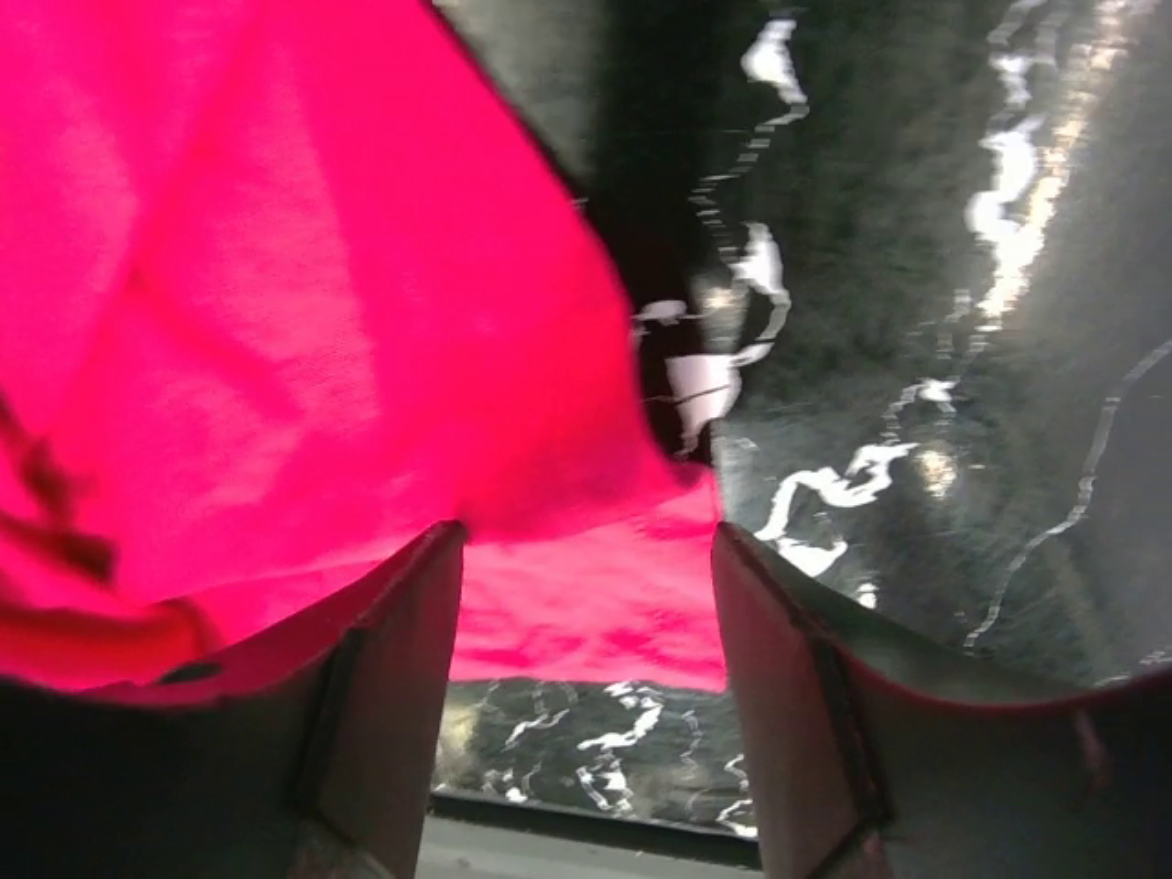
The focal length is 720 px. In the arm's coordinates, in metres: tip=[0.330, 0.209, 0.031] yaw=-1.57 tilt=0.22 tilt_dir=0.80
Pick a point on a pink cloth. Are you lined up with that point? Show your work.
Pink cloth: at (315, 321)
Spot straight below the gripper: (598, 480)
Gap right in the image ≈ -0.059 m
Gap up in the image ≈ 0.035 m
Image right, in the arm's axes = (cos(yaw), sin(yaw)) = (cos(-1.57), sin(-1.57)) = (0.001, -1.000)
Image up, in the arm's axes = (-sin(yaw), cos(yaw)) = (1.000, 0.001)
Move = gap right * image right + gap up * image up = -0.059 * (0.001, -1.000) + 0.035 * (1.000, 0.001) = (0.035, 0.059) m
Target = tip + move = (0.330, 0.209) + (0.035, 0.059) = (0.365, 0.268) m
Length of the move = sqrt(0.035^2 + 0.059^2) = 0.069 m
Lined up (within 0.02 m)? 0.069 >= 0.02, so no
